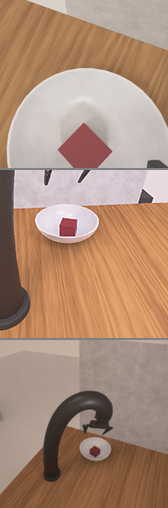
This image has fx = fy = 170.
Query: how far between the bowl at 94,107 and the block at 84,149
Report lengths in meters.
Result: 0.067 meters.
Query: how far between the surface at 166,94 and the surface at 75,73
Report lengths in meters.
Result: 0.137 meters.
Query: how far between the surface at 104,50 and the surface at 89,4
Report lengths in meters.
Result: 0.582 meters.
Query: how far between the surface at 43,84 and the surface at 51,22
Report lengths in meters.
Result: 0.132 meters.
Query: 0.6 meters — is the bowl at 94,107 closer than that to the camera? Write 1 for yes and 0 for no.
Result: 1
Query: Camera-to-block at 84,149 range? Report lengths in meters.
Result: 0.203 meters.
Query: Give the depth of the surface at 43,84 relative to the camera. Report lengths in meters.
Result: 0.215 meters.
